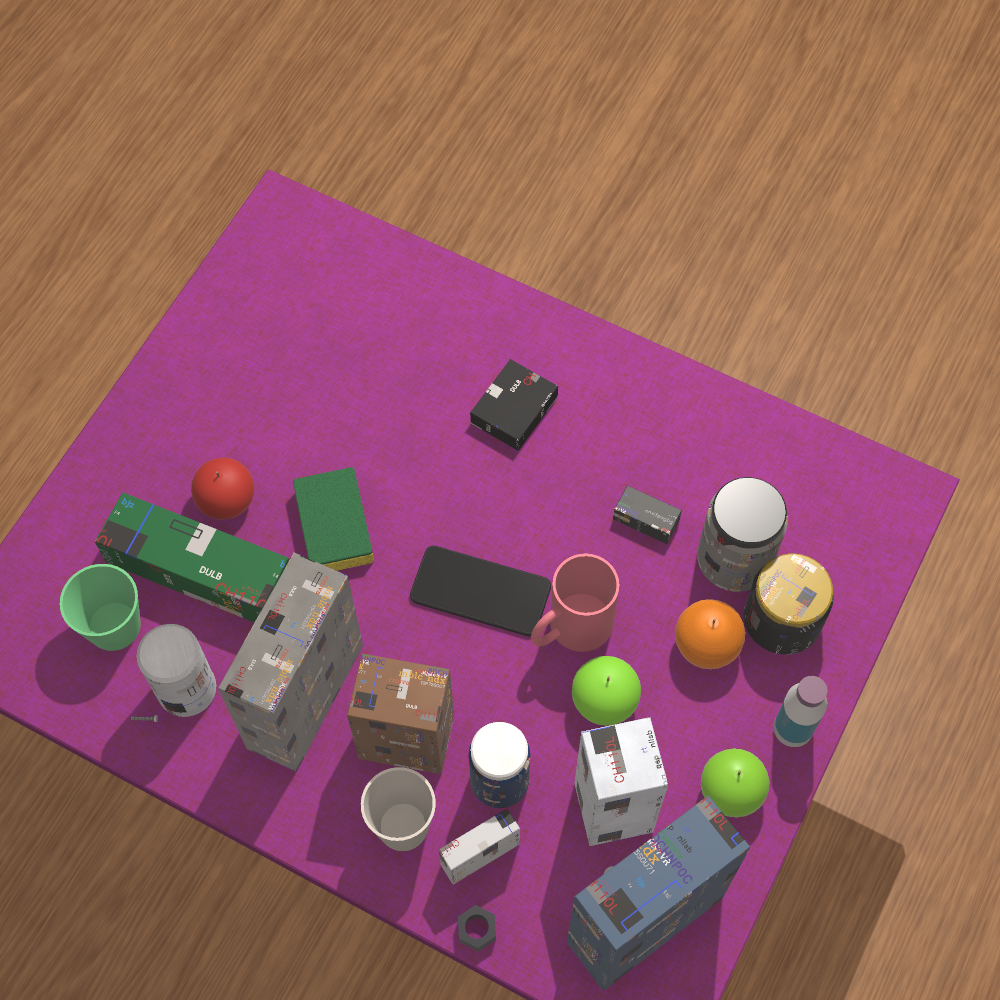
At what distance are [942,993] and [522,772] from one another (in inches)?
37.13

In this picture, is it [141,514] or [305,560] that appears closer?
[305,560]

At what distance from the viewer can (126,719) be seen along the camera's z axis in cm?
187.6

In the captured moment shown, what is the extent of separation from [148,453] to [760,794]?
815mm

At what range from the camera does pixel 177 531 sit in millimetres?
1904

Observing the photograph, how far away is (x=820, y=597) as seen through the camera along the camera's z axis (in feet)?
6.013

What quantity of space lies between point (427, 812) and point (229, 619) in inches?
12.97

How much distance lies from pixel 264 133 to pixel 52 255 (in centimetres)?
42.7

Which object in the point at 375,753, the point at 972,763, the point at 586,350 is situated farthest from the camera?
the point at 972,763

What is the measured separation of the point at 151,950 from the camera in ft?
7.833

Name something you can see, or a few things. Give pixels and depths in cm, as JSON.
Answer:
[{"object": "phone", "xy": [480, 590], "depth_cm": 193.1}, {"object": "can", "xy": [176, 670], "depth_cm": 177.2}]

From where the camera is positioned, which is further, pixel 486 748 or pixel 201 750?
pixel 201 750

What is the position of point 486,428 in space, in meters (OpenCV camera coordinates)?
(-0.016, -0.085, 2.015)

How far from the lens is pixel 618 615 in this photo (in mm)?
1926

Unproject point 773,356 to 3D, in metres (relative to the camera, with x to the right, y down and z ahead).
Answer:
(0.449, -0.236, 2.790)

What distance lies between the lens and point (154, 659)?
1777 mm

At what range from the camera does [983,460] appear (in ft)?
8.886

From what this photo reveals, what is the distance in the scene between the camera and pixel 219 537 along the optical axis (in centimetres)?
190.1
